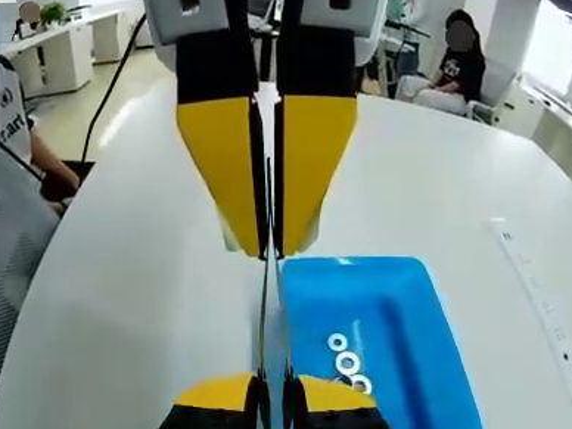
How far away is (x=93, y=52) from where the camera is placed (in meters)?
3.001

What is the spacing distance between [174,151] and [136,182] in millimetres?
84

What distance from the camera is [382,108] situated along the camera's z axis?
0.663 m

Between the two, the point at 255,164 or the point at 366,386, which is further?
the point at 366,386

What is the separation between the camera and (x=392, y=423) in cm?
18.5

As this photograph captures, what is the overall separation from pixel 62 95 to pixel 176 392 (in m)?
3.492

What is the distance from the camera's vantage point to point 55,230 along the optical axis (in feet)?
0.950

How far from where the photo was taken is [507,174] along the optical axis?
1.778 ft

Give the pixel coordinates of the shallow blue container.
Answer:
(394,305)

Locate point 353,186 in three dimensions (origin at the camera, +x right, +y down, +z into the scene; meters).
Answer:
(0.089, -0.038, 0.408)

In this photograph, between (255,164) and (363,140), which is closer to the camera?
(255,164)

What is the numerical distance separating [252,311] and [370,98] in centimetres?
63.2

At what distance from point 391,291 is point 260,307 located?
0.391 feet

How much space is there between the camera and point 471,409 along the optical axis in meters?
0.150

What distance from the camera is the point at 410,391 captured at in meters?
0.206

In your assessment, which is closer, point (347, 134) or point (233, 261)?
point (347, 134)

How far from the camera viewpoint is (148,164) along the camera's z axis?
392mm

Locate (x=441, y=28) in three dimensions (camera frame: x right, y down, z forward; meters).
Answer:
(1.095, -1.331, 1.716)
